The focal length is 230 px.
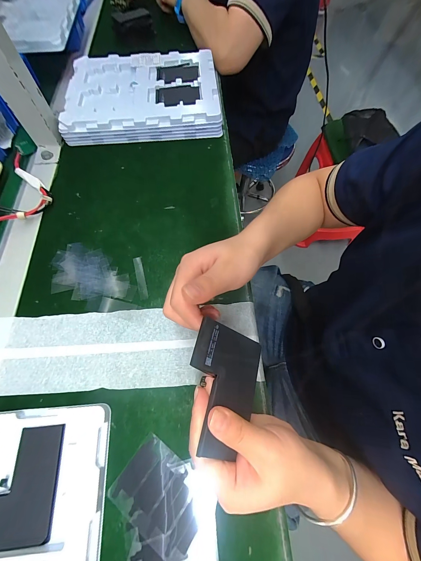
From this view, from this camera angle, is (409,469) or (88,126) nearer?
(409,469)

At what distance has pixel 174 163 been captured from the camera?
1.324ft

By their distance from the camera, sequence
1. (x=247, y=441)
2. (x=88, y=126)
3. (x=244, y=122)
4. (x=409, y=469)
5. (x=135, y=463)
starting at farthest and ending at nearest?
1. (x=244, y=122)
2. (x=88, y=126)
3. (x=135, y=463)
4. (x=409, y=469)
5. (x=247, y=441)

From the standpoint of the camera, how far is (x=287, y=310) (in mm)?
512

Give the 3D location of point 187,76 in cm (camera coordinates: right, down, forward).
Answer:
(-4.3, -38.8, 44.5)

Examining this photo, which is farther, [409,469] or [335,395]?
[335,395]

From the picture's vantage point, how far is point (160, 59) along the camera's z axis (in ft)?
1.51

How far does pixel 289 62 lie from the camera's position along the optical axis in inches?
23.41

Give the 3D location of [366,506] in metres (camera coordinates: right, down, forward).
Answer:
(0.145, 0.211, 0.219)

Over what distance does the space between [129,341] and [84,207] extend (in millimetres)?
228

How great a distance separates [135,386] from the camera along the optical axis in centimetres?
26.1

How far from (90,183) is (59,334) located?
0.810ft

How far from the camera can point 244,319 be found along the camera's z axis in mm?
291

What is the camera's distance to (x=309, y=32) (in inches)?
21.89

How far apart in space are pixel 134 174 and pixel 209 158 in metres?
0.13

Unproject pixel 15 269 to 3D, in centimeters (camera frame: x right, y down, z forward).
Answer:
(-26.5, -1.5, 32.0)

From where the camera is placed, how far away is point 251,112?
2.302ft

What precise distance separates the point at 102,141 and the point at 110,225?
18.3cm

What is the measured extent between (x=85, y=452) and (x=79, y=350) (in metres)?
0.10

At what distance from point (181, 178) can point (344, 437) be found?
1.378 ft

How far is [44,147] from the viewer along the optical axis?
408 mm

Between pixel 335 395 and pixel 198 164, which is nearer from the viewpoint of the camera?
pixel 335 395

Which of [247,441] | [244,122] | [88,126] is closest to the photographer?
[247,441]
